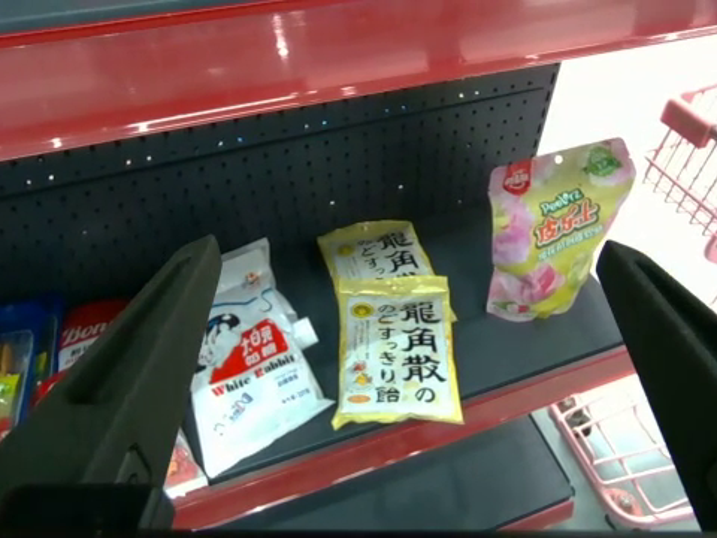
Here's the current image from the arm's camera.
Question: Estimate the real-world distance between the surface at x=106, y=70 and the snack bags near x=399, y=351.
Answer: 413 mm

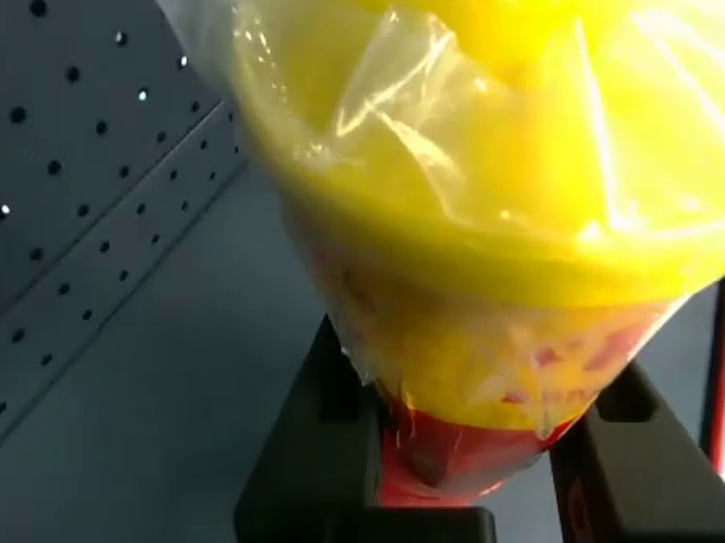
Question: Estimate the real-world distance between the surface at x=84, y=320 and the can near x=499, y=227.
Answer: 262 mm

